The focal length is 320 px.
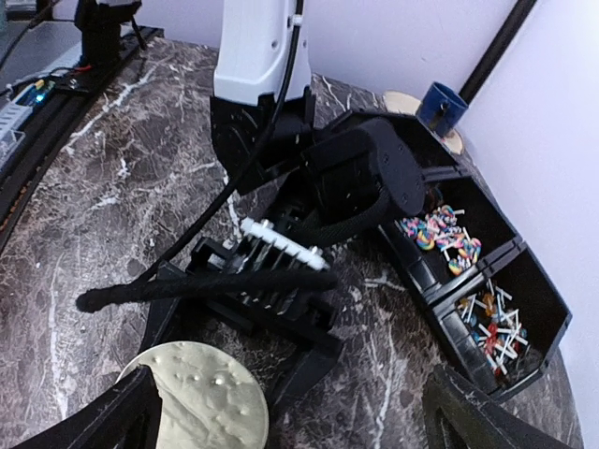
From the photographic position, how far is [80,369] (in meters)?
0.178

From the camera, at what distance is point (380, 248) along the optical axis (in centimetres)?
34.9

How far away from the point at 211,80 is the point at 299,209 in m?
0.348

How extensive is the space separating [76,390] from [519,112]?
2.680ft

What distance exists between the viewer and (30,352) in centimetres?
16.8

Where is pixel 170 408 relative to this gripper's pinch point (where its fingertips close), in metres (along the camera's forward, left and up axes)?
(0.041, 0.060, -0.039)

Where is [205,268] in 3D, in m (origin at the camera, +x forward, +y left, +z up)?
(0.208, 0.057, -0.029)

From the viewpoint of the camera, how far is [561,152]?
432 mm

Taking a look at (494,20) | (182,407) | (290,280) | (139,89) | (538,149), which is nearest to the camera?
(290,280)

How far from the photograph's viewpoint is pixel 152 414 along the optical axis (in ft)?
0.284

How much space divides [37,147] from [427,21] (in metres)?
0.750

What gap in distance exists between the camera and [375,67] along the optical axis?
66.6 centimetres

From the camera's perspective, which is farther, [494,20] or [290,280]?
[494,20]

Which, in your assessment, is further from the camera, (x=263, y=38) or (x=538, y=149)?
(x=538, y=149)

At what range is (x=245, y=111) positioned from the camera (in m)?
0.214

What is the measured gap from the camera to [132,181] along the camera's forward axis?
295mm

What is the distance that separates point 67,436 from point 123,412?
0.020 meters

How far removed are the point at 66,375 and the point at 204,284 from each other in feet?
0.565

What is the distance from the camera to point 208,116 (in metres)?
0.402

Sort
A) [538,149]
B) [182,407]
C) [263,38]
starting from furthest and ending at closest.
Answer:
[538,149]
[263,38]
[182,407]

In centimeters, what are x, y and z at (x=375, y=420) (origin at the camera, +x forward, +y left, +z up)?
(22.4, -7.0, -16.1)

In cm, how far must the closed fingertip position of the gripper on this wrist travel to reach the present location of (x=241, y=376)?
7.6

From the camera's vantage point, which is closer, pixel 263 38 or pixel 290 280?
pixel 290 280

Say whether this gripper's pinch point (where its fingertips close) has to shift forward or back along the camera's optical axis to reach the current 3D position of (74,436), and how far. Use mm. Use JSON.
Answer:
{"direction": "back", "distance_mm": 43}

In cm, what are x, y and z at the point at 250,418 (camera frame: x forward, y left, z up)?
(14.4, 2.1, -10.0)

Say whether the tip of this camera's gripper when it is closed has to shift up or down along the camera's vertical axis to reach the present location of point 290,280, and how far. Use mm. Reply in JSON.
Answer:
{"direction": "up", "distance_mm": 33}

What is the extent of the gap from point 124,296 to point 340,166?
148mm
